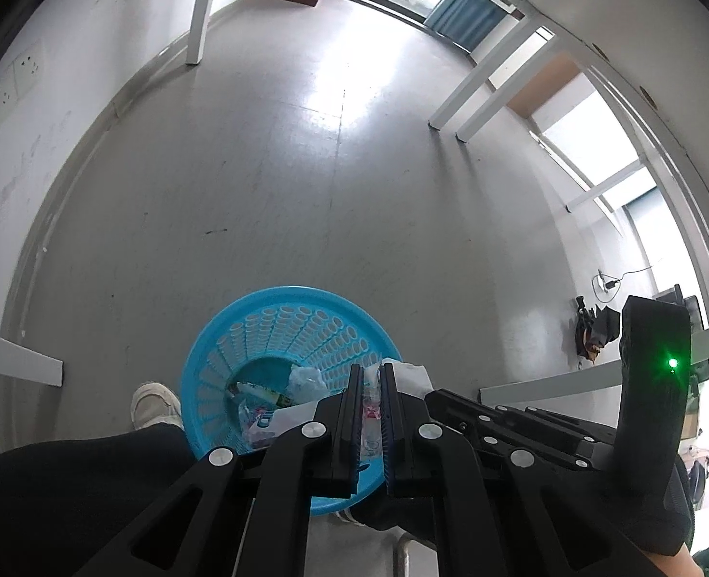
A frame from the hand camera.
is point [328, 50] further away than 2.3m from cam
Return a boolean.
False

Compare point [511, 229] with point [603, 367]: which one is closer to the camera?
I'd say point [603, 367].

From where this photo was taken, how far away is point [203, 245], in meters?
Somewhere near 0.549m.

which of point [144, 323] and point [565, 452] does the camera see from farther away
Point [144, 323], by depth.

